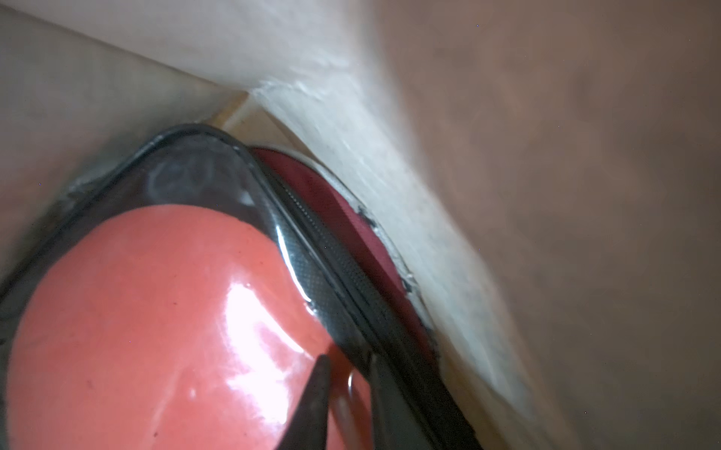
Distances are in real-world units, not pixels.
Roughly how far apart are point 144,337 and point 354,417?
0.312ft

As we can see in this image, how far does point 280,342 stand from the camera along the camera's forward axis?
0.105 metres

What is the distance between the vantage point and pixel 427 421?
9.1 cm

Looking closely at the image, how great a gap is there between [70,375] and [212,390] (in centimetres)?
6.6

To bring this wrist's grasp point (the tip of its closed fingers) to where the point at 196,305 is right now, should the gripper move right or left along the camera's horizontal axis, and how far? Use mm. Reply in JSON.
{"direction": "left", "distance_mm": 68}

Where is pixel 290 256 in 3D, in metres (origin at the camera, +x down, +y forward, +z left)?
(0.013, 0.106, 0.025)

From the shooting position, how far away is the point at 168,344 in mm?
109

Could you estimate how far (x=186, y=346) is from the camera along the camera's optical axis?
10.9 cm

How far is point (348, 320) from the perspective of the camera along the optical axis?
0.322 feet

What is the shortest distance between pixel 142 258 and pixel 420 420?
12.9 cm

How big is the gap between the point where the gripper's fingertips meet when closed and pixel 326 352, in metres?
0.011

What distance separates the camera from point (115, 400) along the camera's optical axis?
0.108m

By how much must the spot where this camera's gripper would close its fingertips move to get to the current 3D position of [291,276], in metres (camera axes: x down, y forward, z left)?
(-0.030, 0.013, 0.025)

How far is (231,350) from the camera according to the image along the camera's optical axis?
0.108 meters

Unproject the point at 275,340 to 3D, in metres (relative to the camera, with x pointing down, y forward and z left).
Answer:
(0.046, 0.106, 0.031)

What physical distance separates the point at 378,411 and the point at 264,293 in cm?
6.4

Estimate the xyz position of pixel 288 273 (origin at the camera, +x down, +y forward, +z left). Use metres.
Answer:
(0.020, 0.109, 0.026)

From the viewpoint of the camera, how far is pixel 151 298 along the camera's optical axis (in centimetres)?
11.0

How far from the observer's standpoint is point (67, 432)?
11.0 centimetres

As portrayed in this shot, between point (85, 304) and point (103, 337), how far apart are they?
0.016 m

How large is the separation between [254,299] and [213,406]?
4.4 centimetres
